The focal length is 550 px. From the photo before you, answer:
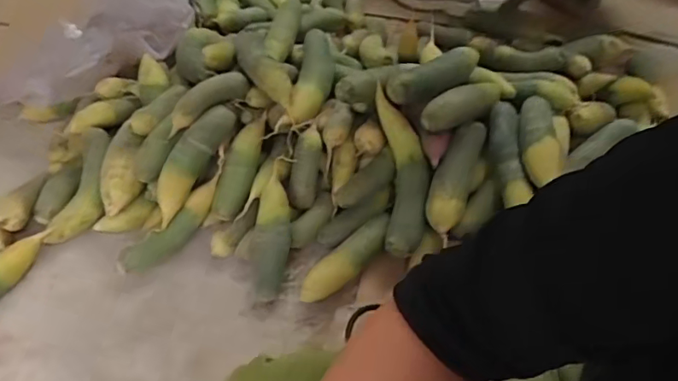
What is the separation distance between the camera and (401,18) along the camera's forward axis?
1.497m

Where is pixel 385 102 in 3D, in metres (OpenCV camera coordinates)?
(0.079, -0.150, 0.942)

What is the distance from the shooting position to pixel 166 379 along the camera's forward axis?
849mm

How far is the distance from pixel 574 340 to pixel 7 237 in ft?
3.349

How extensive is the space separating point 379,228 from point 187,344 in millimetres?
374

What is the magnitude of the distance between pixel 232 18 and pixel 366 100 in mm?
679

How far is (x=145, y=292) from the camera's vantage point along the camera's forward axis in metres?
0.983

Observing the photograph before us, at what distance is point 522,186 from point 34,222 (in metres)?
0.903

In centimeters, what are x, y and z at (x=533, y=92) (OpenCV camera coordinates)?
(37.0, -18.6, 105.5)

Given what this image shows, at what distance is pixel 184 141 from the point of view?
96.7cm

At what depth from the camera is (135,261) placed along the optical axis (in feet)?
3.185

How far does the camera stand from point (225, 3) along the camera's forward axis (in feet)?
4.962

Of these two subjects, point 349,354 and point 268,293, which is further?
point 268,293

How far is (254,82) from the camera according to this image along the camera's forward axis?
1032 millimetres

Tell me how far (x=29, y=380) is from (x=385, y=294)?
589mm

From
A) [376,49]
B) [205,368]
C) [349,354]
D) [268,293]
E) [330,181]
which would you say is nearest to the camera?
[349,354]

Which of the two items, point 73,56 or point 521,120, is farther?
point 73,56

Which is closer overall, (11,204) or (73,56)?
(11,204)

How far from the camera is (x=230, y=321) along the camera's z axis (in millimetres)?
939

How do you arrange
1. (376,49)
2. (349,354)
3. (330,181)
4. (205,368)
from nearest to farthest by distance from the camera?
1. (349,354)
2. (205,368)
3. (330,181)
4. (376,49)

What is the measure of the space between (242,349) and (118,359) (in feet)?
0.645

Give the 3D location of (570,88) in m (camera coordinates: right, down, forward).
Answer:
(0.447, -0.197, 1.068)

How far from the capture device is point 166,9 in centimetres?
124.6
